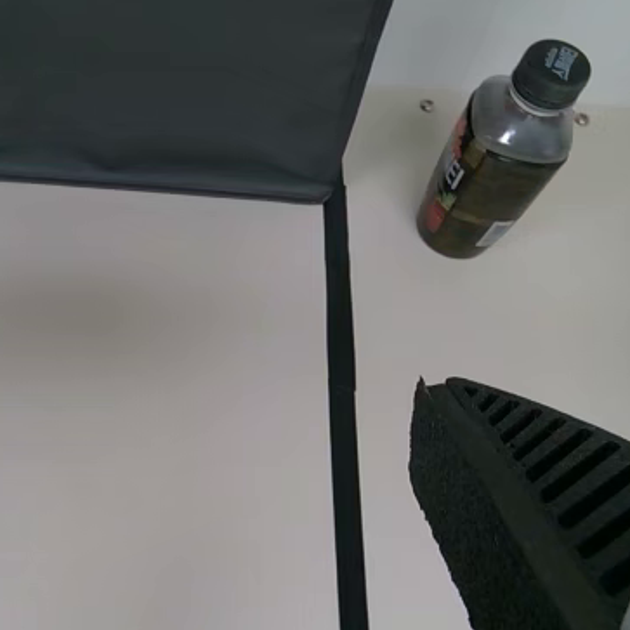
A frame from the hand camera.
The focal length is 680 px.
[request] Compared to 3 centimeters, is the bottle wider?
[reply] Yes.
[request] Compared to 2 centimeters, is the black cap wider?
[reply] Yes.
[request] What's the depth to the black cap? Roughly is fine.
[reply] 39 centimeters.
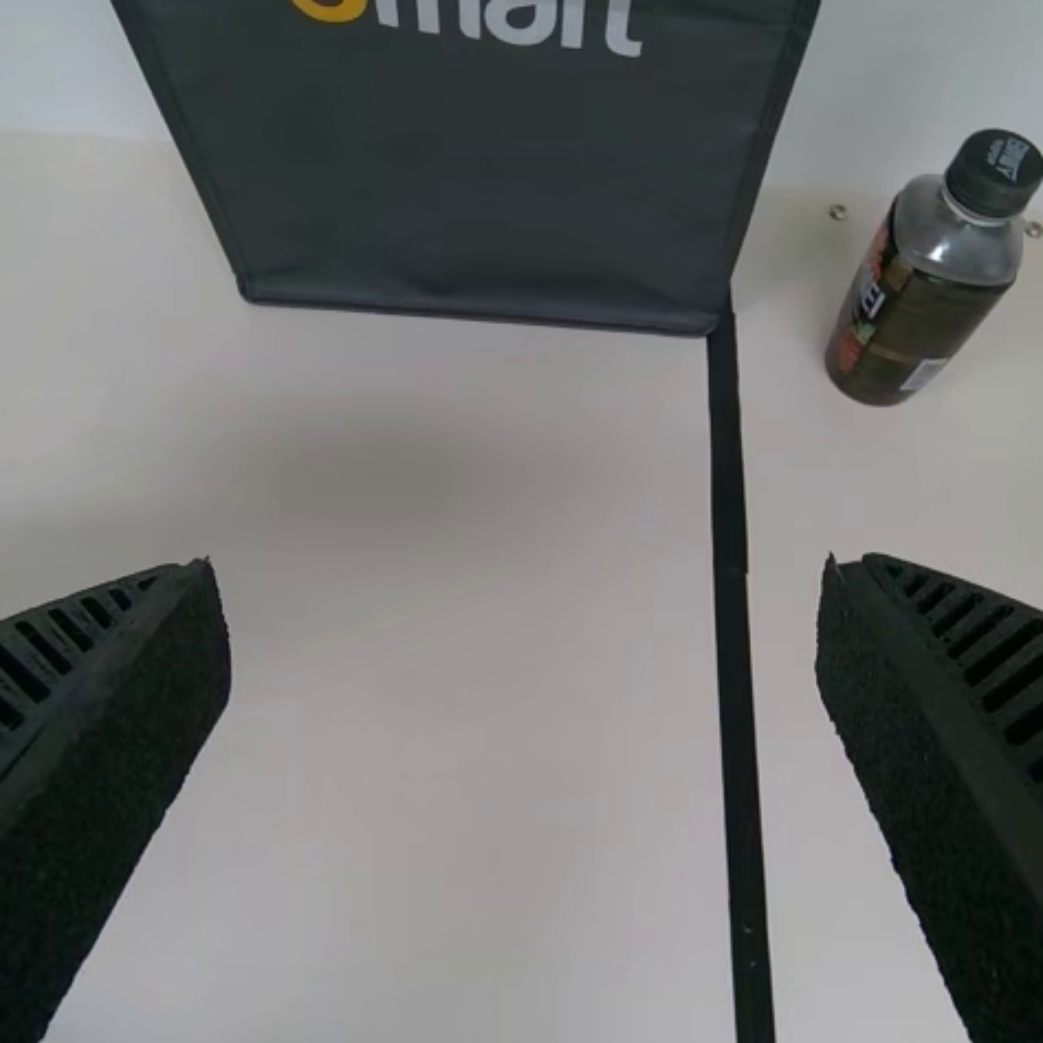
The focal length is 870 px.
[request] What's the depth to the black strip located at (751,973)? Roughly is fine.
[reply] 39 centimeters.
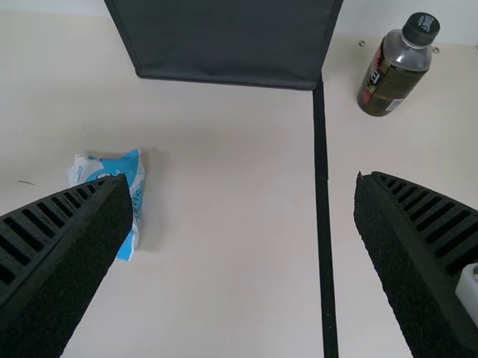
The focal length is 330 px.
[request] What's the depth to the bottle? Roughly is fine.
[reply] 43 centimeters.
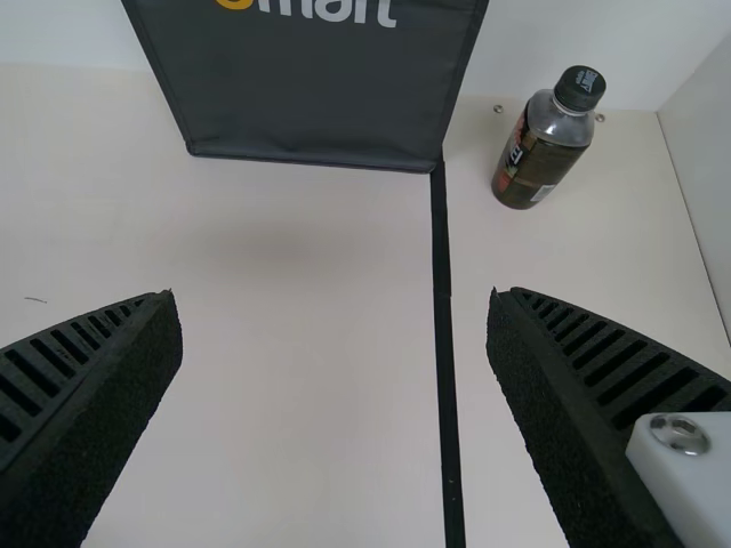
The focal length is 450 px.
[request] What's the depth to the bottle? Roughly is fine.
[reply] 42 centimeters.
